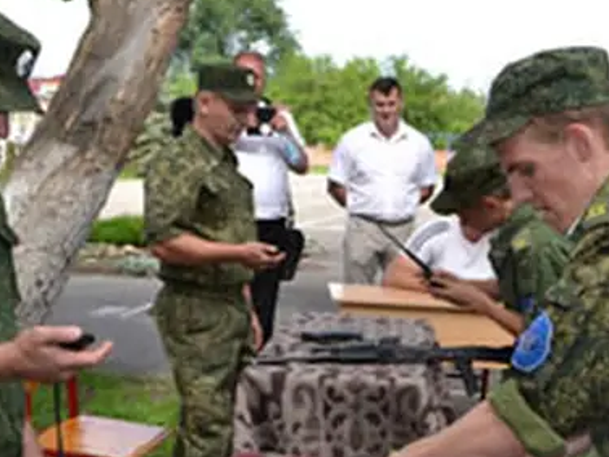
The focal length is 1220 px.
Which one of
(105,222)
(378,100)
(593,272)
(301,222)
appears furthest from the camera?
(301,222)

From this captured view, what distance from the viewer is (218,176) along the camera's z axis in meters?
4.75

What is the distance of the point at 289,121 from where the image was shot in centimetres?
759

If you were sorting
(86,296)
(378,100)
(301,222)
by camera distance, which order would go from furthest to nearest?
(301,222) → (86,296) → (378,100)

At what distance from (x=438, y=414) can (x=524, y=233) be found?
81cm

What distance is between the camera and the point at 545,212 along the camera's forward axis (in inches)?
87.2

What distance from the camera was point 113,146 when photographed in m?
5.02

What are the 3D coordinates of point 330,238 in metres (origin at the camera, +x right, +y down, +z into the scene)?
(0.48, 0.18, 22.40)

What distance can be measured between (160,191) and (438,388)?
1.29m

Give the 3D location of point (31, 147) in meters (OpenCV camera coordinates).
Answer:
(-1.10, -0.33, 4.99)

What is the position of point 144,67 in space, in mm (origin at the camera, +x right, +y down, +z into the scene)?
(-652, -658, 5031)

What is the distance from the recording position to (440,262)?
211 inches

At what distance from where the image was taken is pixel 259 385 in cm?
435

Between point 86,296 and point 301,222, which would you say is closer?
point 86,296

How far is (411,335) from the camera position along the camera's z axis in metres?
4.95

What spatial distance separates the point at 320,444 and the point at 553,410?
2.45 meters

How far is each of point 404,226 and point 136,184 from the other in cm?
3631

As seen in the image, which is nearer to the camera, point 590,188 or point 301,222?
point 590,188

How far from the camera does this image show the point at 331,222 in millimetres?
26853

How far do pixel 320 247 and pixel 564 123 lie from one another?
17.7 m

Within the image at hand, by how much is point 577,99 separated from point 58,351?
3.31 feet

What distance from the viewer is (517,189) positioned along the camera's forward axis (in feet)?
7.24

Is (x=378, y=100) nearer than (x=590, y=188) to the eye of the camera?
No
